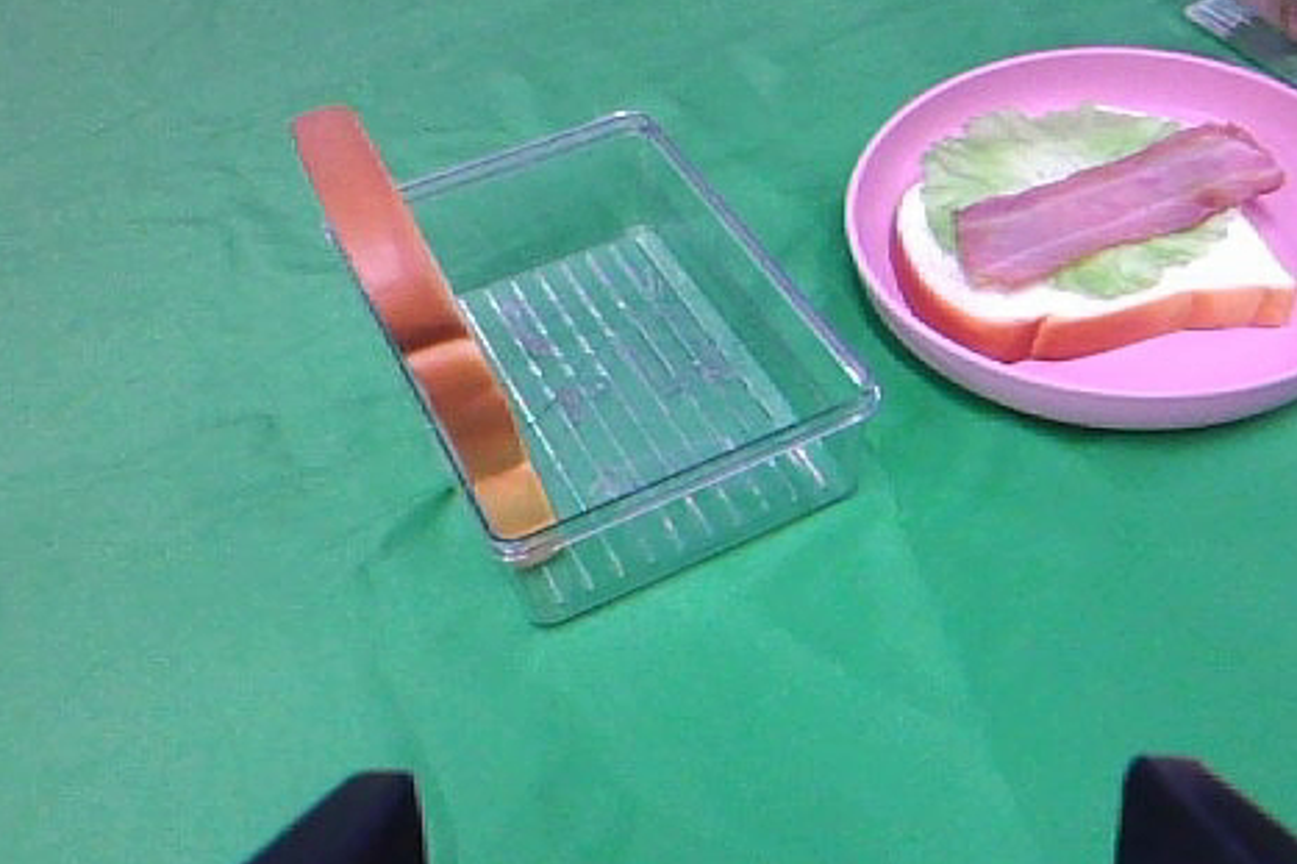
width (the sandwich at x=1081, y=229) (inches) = 5.3
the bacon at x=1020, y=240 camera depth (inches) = 19.7
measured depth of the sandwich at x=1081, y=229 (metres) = 0.501
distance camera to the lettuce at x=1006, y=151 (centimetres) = 55.3
